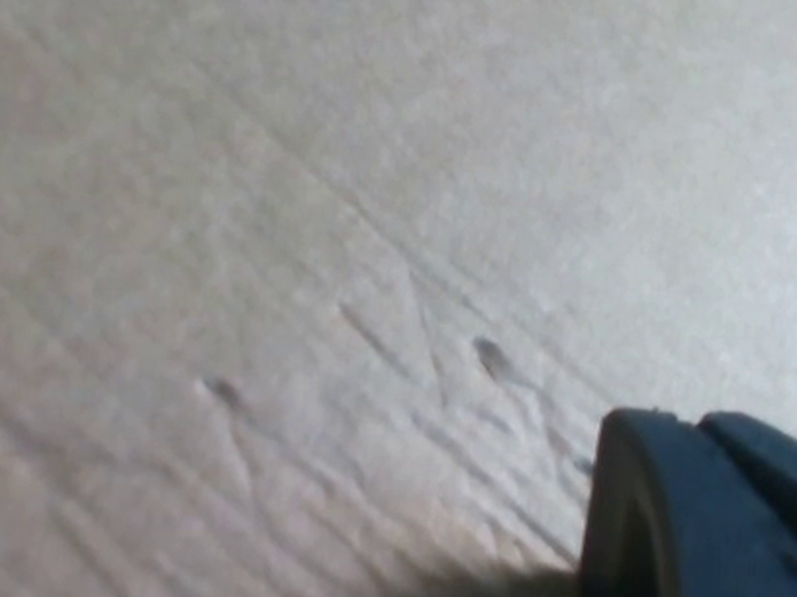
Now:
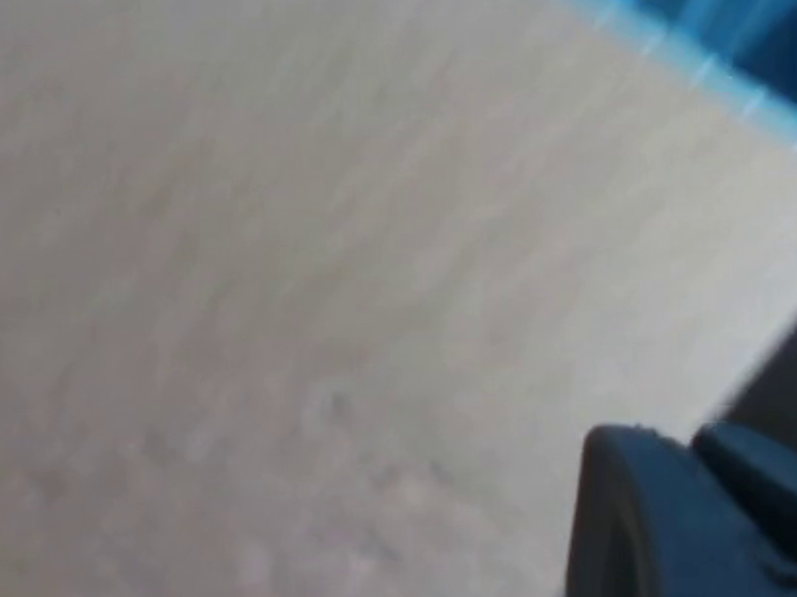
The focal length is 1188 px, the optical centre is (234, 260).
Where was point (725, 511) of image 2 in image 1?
on the gripper
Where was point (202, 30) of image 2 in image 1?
out of view
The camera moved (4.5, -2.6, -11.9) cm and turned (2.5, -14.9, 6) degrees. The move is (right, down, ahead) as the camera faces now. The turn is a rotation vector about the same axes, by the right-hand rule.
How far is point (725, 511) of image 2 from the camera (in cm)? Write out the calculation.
Same point in image 1: it moves with the camera, so can't triangulate
Estimated depth ≈ 9.7 cm
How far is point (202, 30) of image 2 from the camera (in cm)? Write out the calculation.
Same point in image 1: out of view, so can't triangulate
Estimated depth ≈ 33.9 cm
